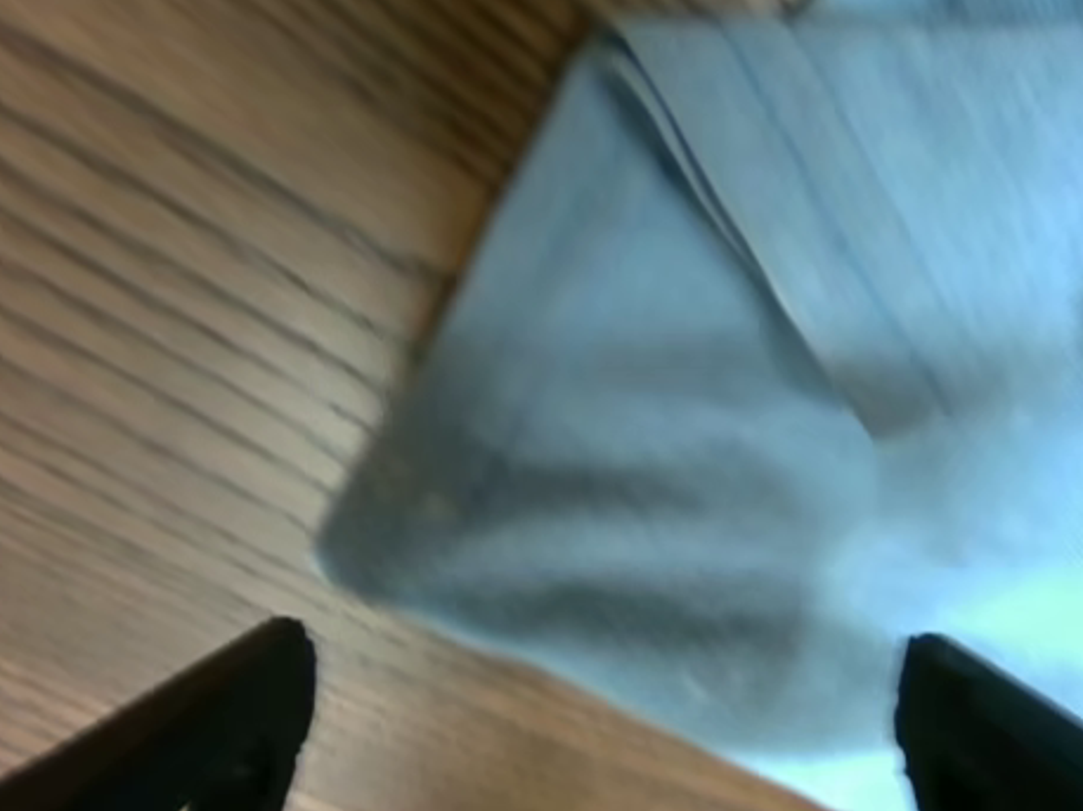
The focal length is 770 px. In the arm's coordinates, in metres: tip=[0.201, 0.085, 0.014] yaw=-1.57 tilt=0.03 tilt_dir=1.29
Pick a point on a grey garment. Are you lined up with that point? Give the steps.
Grey garment: pixel (895, 372)
Going straight down, the gripper lands at: (610, 531)
Gap right in the image ≈ 0.039 m
Gap up in the image ≈ 0.028 m
Image right, in the arm's axes = (cos(yaw), sin(yaw)) = (cos(-1.57), sin(-1.57)) = (0.001, -1.000)
Image up, in the arm's axes = (-sin(yaw), cos(yaw)) = (1.000, 0.001)
Move = gap right · image right + gap up · image up = 0.039 · (0.001, -1.000) + 0.028 · (1.000, 0.001) = (0.028, -0.039) m
New position = tip + move = (0.201, 0.085) + (0.028, -0.039) = (0.229, 0.046) m
Length of the move = √(0.028² + (-0.039)²) = 0.048 m
Lined up (within 0.02 m)? 0.048 ≥ 0.02, so no
